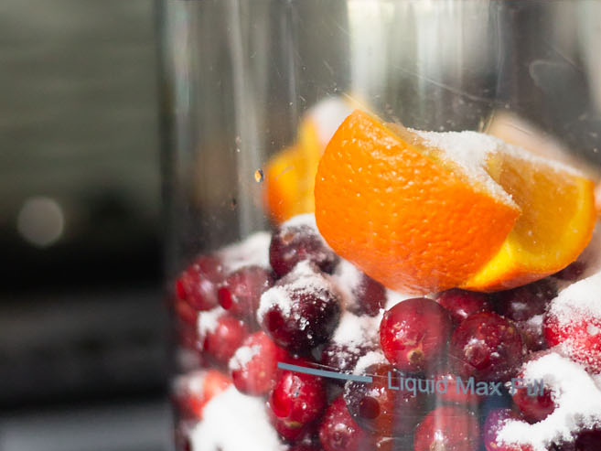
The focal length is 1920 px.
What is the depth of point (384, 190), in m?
0.445
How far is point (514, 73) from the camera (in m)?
0.463
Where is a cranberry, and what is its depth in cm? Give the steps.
Pixel: (301, 310)
Endpoints: (290, 351), (313, 272)
Span in pixels = √((313 − 290)² + (351 − 272)²) = 82 px
True span ≈ 2.0 cm
Depth = focal length × true span ÷ span in pixels = 1920 × 2.0 ÷ 82 = 46.8 cm
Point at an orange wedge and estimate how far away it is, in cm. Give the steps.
Pixel: (446, 208)
Endpoints: (315, 186), (591, 230)
Span in pixels = √((591 − 315)² + (230 − 186)²) = 279 px
True span ≈ 6.5 cm
Depth = focal length × true span ÷ span in pixels = 1920 × 6.5 ÷ 279 = 44.7 cm
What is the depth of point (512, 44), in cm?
46.0
